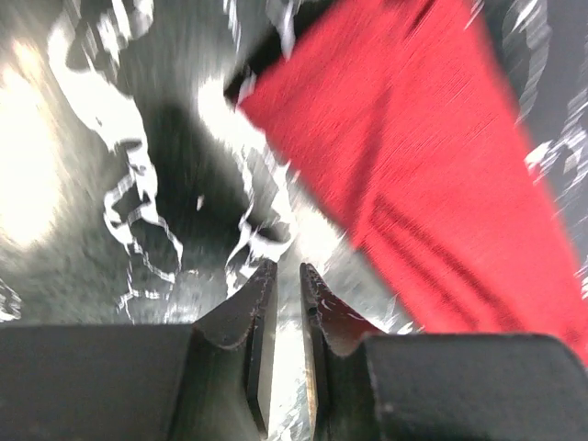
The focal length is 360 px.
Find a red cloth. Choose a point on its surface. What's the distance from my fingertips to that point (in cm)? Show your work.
Where the fingertips would meet: at (290, 270), depth ~ 14.9 cm
Red cloth: at (390, 109), depth ~ 15.2 cm
Forward = object depth - fingertip depth = 15.2 - 14.9 = 0.3 cm
Right of the fingertips ~ 4.3 cm
Down from the fingertips ~ -6.8 cm
Total distance = sqrt(forward**2 + right**2 + down**2) = sqrt(0.3**2 + 4.3**2 + (-6.8)**2) = 8.1 cm
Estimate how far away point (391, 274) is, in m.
0.190
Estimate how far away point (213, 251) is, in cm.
14.8
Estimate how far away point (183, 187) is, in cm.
13.3
